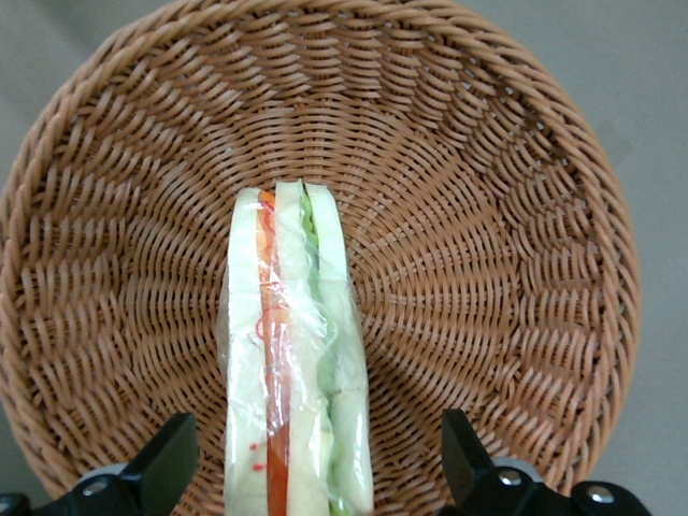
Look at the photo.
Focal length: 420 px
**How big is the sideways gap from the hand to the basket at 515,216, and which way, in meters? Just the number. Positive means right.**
0.101

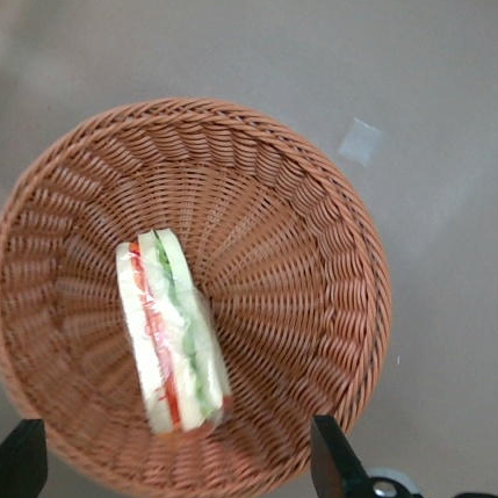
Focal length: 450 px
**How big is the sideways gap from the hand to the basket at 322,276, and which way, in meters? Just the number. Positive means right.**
0.101

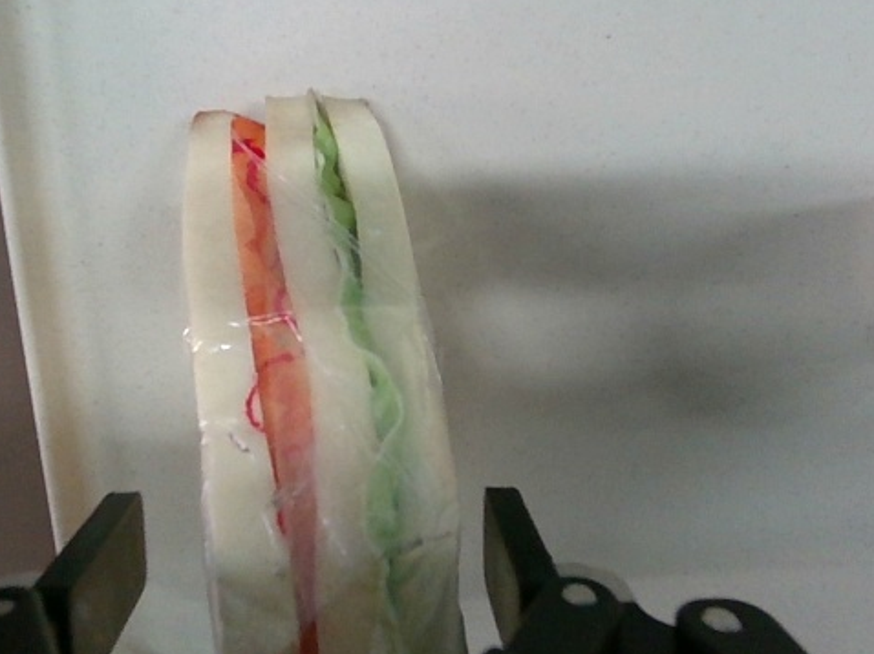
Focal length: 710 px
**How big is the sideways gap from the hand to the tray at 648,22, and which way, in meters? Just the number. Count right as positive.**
0.083

